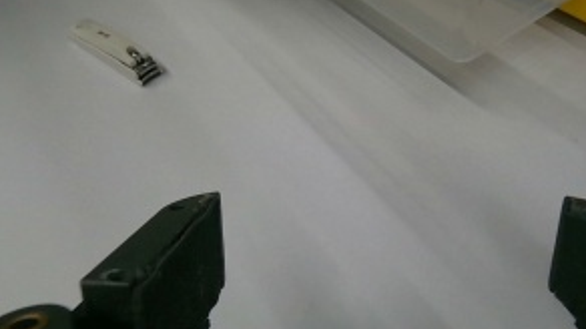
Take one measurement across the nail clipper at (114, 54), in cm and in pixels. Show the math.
Physical size ~ 1.7 cm
Edge pixels: (108, 65), (126, 38)
Apparent size = sqrt((126 - 108)**2 + (65 - 38)**2) = 32 px
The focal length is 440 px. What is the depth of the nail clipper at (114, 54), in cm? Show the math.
Distance = focal length * physical size / apparent size = 440 * 1.7 / 32 = 23.4 cm
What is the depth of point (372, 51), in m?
0.218
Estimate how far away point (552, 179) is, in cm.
16.3
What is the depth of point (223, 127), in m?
0.195
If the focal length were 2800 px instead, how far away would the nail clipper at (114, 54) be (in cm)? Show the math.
Distance = focal length * physical size / apparent size = 2800 * 1.7 / 32 = 148.8 cm
